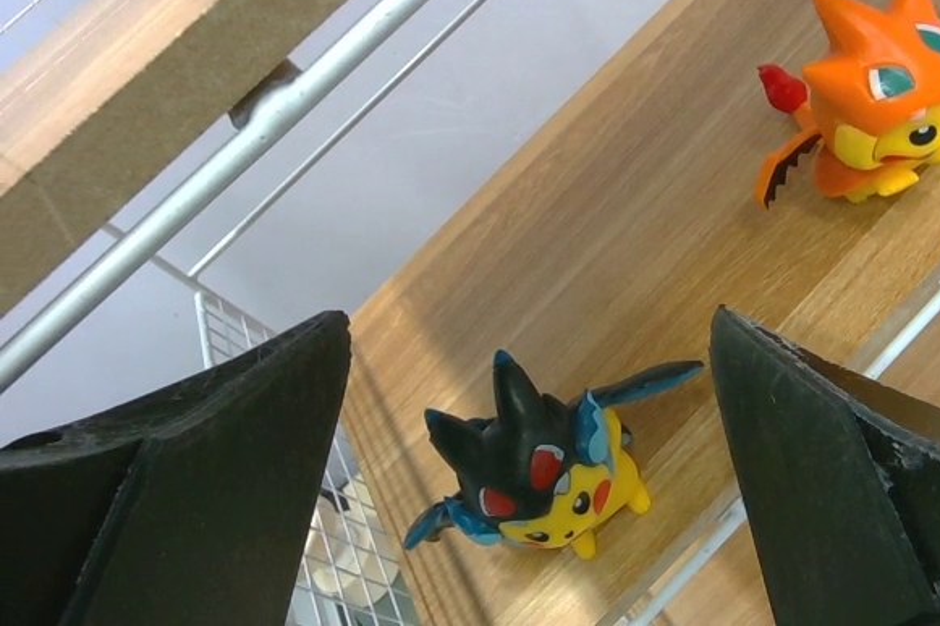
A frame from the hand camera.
Question: Looking at the image, is the orange toy at (876, 109) situated on the gripper's left or right?
Answer: For the orange toy at (876, 109), it's right.

Question: If the gripper moves 9.2 centimetres in the direction it points, is it still short of the orange toy at (876, 109), or not? (Y/N)
Answer: N

Question: how much distance between gripper fingers and the black toy at (534, 473)
Answer: Roughly 4.0 centimetres.

